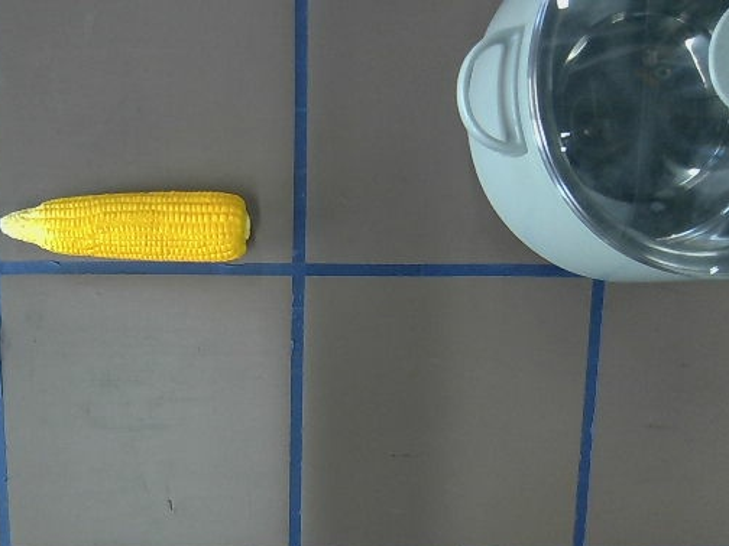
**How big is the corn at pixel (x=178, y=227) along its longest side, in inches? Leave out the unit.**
7

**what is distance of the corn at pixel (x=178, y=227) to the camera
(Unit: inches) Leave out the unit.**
19

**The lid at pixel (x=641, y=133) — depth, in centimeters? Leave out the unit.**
47

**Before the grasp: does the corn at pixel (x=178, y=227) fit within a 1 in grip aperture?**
no

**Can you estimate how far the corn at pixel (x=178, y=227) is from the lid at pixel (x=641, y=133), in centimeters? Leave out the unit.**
34

